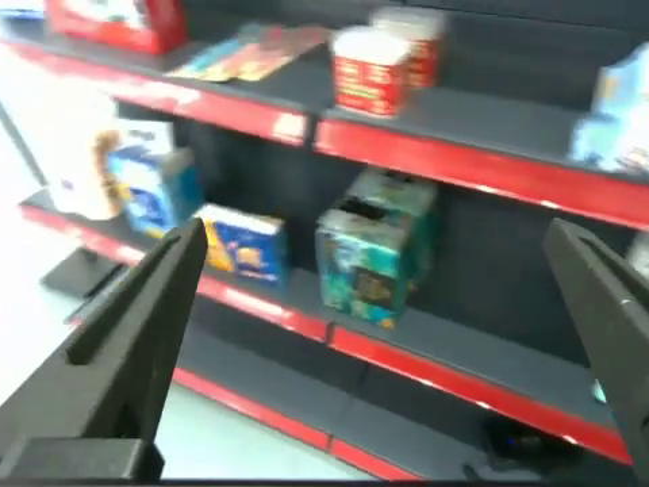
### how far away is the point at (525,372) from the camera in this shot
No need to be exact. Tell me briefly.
I'd estimate 681 mm.

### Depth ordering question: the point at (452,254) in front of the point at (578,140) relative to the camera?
No

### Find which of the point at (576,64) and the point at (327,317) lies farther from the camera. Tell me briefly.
The point at (327,317) is the more distant one.

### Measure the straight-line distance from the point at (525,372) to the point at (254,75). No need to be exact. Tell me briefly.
Roughly 593 mm.

